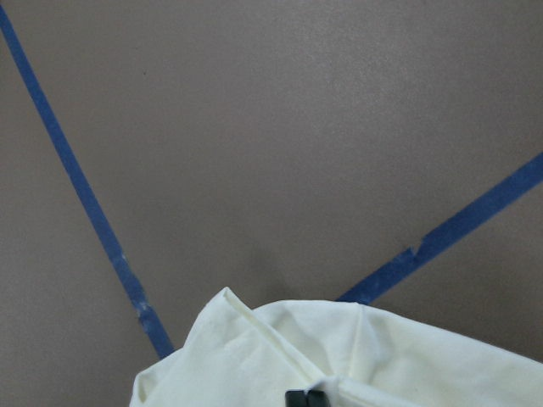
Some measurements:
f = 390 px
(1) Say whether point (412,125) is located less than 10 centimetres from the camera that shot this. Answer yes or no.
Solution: no
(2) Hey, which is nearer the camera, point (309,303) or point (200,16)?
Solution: point (309,303)
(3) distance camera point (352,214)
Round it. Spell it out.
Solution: nineteen centimetres
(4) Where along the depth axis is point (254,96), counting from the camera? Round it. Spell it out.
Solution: twenty-three centimetres
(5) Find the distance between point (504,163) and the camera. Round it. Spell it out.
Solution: seventeen centimetres
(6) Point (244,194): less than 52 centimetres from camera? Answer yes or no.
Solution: yes
